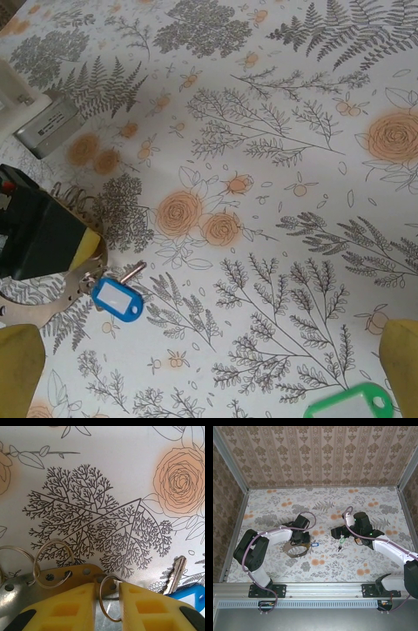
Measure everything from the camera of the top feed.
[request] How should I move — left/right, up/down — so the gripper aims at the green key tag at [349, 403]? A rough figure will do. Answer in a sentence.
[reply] Slide 8 cm to the right and 10 cm down.
